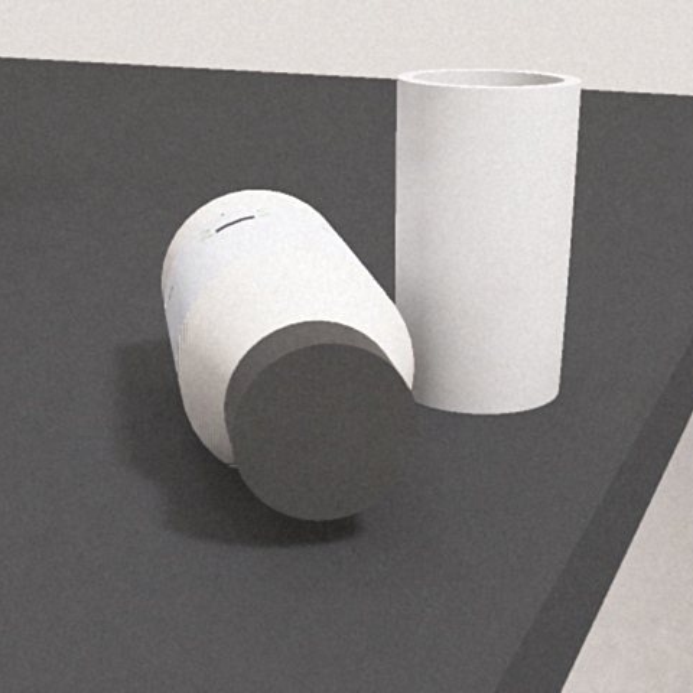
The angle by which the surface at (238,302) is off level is 42°.
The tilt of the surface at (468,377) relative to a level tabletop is 89°.
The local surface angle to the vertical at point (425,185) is 1°.
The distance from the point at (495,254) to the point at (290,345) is 7.4 centimeters.
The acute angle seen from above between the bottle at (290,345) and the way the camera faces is 11°.
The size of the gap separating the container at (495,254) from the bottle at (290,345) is 0.8 centimeters.
